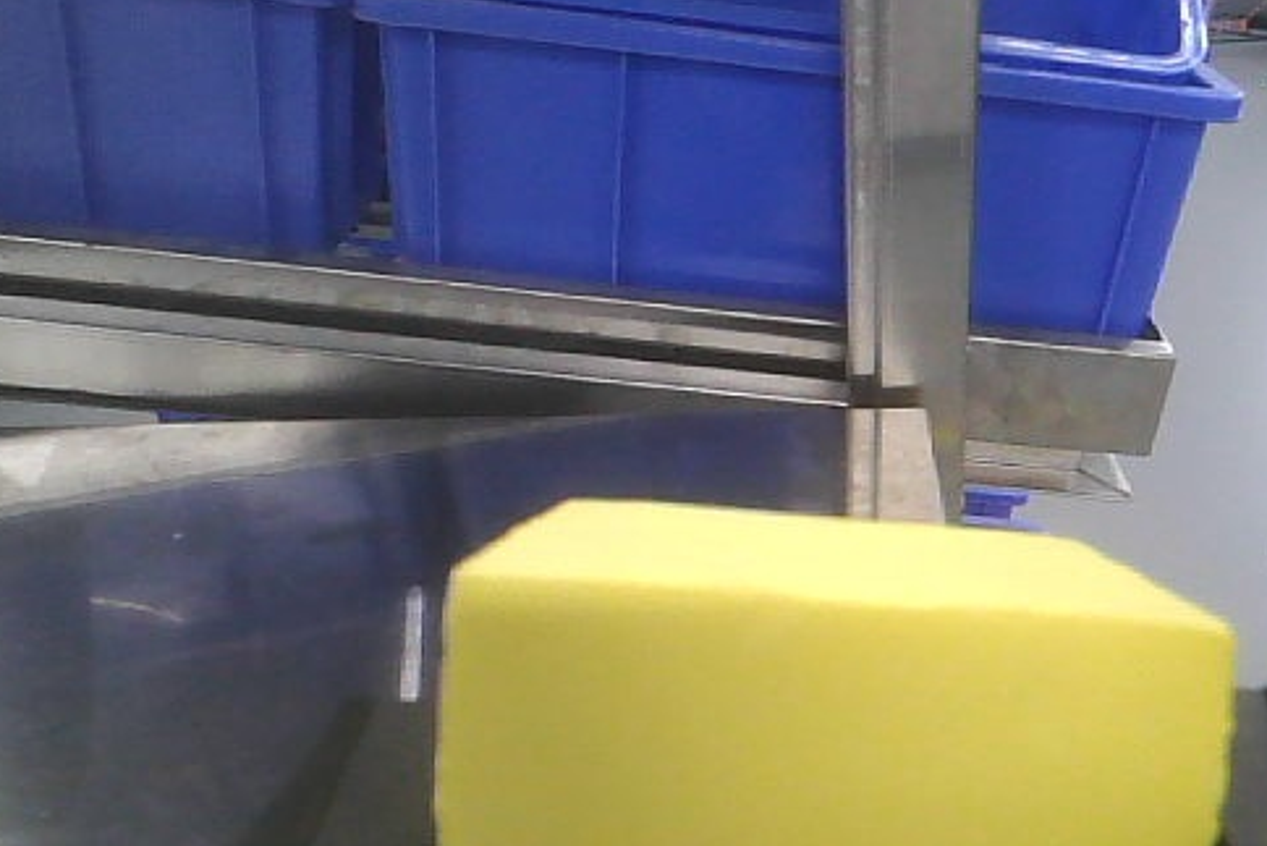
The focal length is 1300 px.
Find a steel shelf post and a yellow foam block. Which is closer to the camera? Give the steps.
Steel shelf post: pixel (912, 158), depth ≈ 61.8 cm
Yellow foam block: pixel (823, 813), depth ≈ 8.6 cm
Compare the depths: 8.6 < 61.8
Closer to the camera: yellow foam block
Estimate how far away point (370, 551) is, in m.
0.573
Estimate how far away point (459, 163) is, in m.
0.705
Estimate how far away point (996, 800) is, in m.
0.087
